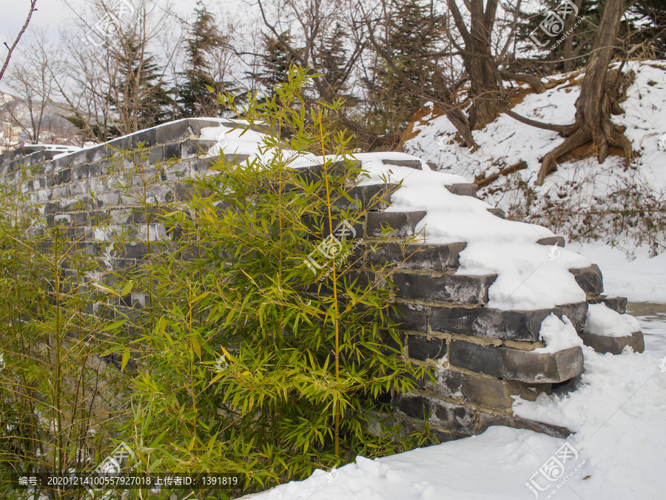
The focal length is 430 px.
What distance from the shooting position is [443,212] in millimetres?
2154

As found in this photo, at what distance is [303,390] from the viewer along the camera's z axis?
1628 millimetres

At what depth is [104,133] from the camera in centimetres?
1245

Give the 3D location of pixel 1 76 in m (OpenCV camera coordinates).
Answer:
(-1.87, -0.97, 2.42)

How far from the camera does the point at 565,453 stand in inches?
62.1

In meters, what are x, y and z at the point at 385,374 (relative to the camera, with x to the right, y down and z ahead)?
(0.24, 0.58, 2.02)

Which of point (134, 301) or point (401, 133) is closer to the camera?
point (134, 301)

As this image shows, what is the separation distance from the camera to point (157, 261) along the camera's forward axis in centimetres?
323

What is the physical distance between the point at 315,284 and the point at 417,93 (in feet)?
19.5

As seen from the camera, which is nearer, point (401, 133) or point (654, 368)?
point (654, 368)

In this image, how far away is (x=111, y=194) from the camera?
420cm

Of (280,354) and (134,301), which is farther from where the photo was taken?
(134,301)

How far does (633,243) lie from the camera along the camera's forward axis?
5.35 meters

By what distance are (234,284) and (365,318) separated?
0.70 metres

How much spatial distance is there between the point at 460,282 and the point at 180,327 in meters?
1.24

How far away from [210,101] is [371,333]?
569 inches

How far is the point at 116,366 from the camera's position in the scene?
12.9 ft

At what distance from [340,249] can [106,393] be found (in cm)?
289

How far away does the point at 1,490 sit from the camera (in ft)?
9.27

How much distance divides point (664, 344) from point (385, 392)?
181 cm

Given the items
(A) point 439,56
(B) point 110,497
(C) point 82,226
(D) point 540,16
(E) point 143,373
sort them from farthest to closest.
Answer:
(D) point 540,16 → (A) point 439,56 → (C) point 82,226 → (B) point 110,497 → (E) point 143,373

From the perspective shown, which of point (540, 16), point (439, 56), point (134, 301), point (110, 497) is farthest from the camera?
point (540, 16)

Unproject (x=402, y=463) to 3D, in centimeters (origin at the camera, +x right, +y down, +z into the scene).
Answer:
(26, 79, 160)
